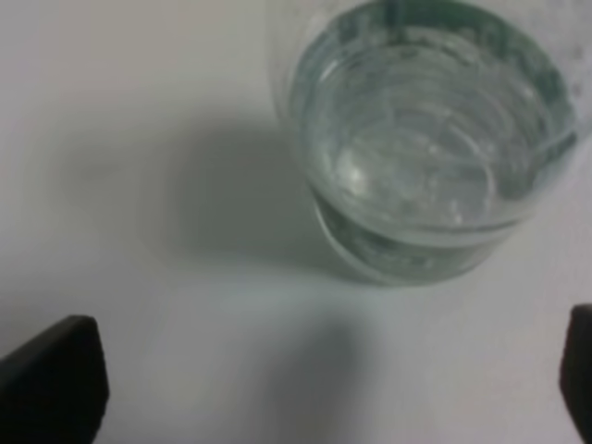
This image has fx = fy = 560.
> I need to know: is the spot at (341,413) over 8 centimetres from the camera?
yes
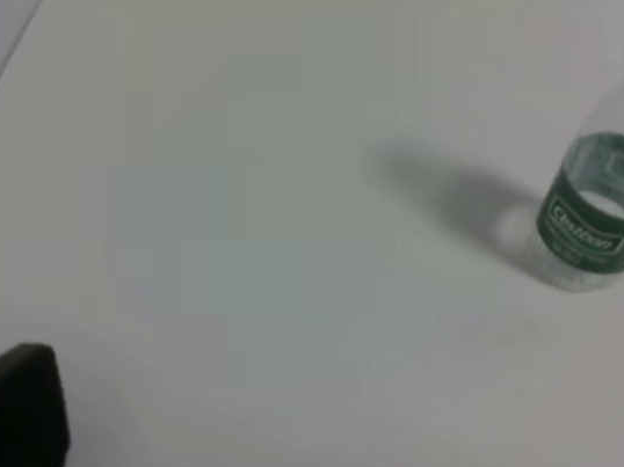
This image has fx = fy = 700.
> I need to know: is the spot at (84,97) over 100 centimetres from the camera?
no
